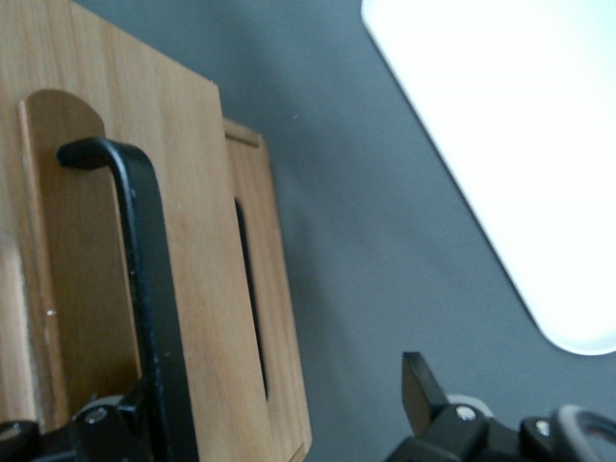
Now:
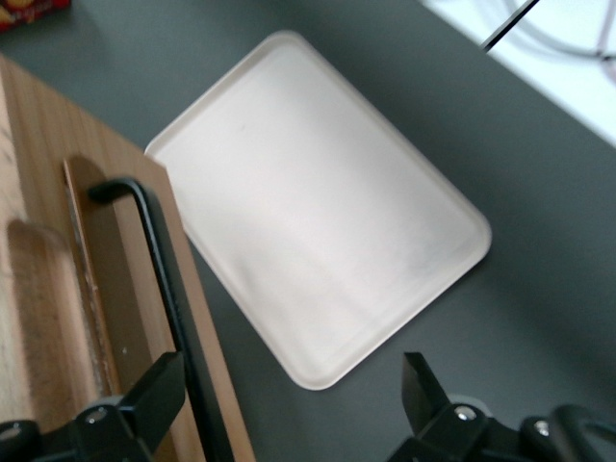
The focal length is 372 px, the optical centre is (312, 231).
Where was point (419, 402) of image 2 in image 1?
on the gripper
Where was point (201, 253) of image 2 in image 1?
[433, 141]
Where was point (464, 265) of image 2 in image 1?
out of view
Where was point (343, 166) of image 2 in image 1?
out of view
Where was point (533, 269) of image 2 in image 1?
out of view
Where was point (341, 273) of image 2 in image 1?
out of view
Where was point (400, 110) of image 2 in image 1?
out of view
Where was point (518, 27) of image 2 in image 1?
out of view
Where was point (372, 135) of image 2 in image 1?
out of view
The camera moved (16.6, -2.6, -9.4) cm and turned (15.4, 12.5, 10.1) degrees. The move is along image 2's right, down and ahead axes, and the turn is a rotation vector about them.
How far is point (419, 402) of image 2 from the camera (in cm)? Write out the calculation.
Match in image 1: it moves with the camera, so can't triangulate
Depth ≈ 11.3 cm
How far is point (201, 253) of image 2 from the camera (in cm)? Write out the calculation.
Match in image 1: (433, 141)
Lens distortion: small
Corrected for the turn = (433, 141) rotated by (-15.4, -12.5, -10.1) degrees = (338, 233)
Parallax in x = 338 - 201 = 137 px
Pixels from centre = 338 - 312 = 26 px
Depth = (focal length * move right - pixels from centre * move ahead) / parallax = (372 * 16.6 - 26 * (-9.4)) / 137 = (6175.2 - (-244.4)) / 137 = 6419.6 / 137 = 46.9 cm
